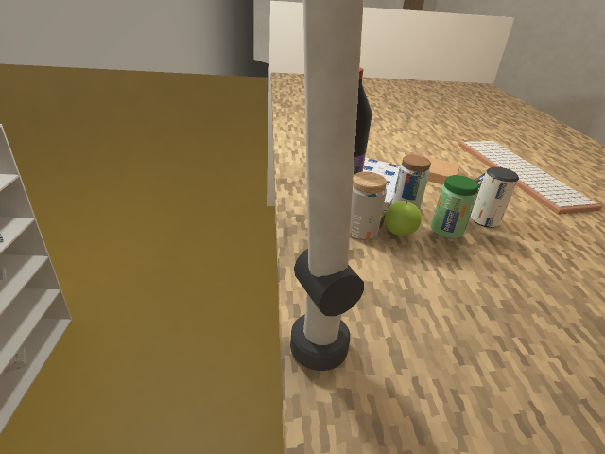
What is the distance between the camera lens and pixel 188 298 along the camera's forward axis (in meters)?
1.734

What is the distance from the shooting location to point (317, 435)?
47.1 centimetres

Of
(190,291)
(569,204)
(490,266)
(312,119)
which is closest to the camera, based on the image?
(312,119)

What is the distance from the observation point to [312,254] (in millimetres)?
464

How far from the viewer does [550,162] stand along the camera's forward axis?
1.241 m

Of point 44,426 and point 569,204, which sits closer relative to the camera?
point 569,204

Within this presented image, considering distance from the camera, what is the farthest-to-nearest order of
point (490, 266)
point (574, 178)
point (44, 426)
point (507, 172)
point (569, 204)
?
point (44, 426) → point (574, 178) → point (569, 204) → point (507, 172) → point (490, 266)

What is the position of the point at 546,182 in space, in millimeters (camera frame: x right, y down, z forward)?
(662, -122, 1074)

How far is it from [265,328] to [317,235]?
1.259 m

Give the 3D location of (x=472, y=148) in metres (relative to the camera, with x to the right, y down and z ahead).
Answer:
(0.536, -0.246, 1.253)

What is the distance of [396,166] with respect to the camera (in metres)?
1.083

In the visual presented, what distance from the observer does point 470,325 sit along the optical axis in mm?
636

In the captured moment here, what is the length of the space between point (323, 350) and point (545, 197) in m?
0.787

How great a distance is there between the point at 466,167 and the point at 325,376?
2.802ft

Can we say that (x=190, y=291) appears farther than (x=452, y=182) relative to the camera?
Yes

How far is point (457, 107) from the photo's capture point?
1.689 m

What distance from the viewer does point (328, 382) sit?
53.2 cm

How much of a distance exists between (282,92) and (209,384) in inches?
47.20

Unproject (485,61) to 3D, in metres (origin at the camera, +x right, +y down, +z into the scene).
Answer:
(0.944, -0.856, 2.046)

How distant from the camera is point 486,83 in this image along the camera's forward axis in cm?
210.5

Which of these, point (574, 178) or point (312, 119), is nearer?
point (312, 119)

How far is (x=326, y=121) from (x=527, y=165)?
3.361 feet

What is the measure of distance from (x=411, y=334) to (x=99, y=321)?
140.8 cm
